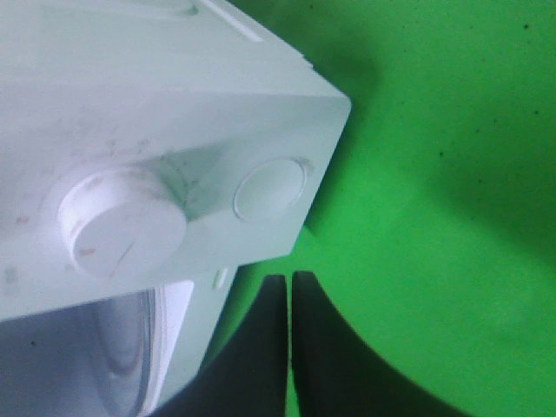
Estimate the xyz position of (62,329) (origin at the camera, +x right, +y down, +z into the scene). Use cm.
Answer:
(-18.0, 11.4, 36.7)

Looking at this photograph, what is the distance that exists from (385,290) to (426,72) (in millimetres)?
91

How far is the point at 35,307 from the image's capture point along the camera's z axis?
0.158 m

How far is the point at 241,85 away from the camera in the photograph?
5.87 inches

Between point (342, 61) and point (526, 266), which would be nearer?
point (526, 266)

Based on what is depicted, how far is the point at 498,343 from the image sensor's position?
0.146 metres

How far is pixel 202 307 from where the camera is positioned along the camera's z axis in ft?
0.736

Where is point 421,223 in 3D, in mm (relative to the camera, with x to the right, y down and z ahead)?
(56, 12, 171)

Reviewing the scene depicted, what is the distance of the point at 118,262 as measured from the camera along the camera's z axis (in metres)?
0.141

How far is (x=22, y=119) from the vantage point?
0.113 metres

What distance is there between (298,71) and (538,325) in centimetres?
12.5

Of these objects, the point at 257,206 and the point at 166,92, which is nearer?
the point at 166,92

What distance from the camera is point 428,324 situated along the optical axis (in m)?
0.168

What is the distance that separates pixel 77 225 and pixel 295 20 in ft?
0.497

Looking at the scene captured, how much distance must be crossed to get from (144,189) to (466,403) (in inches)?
5.28

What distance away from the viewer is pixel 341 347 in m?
0.080

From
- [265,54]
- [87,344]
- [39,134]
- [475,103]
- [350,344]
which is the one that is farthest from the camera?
[87,344]

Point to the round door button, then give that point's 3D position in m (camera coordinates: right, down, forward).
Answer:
(270, 186), at (-0.003, -0.003, 0.179)
